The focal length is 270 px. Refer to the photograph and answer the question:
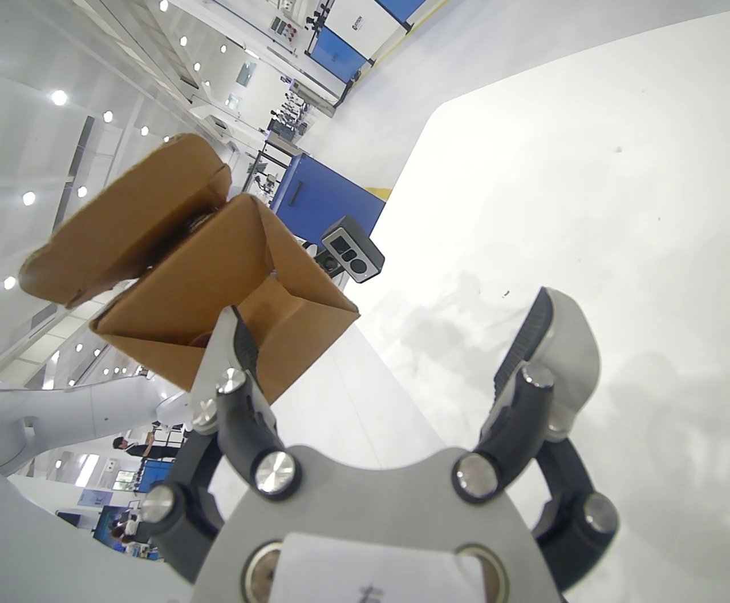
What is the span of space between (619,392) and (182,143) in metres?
0.348

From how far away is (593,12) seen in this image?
3.905 ft

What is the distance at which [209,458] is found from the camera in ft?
0.242

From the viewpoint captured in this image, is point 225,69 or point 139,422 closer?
point 139,422

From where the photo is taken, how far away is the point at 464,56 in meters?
2.060

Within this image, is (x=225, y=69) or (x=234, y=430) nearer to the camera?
(x=234, y=430)

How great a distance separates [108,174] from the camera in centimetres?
442.3

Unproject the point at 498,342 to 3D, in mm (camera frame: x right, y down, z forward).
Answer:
(157, 67, 340)

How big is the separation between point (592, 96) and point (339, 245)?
1.306ft

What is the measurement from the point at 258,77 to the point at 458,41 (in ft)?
14.746

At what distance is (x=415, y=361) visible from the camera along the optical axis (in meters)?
0.443

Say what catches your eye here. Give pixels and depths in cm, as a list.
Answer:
- carton (187, 269): 11.7 cm

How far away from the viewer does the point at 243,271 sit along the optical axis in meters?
0.136

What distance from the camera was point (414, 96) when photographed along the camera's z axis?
101.68 inches

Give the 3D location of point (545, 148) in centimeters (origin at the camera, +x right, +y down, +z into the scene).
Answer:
(24.8, -19.9, 38.7)

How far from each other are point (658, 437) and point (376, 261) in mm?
276

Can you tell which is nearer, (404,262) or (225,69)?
(404,262)

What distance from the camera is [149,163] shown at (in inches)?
3.83
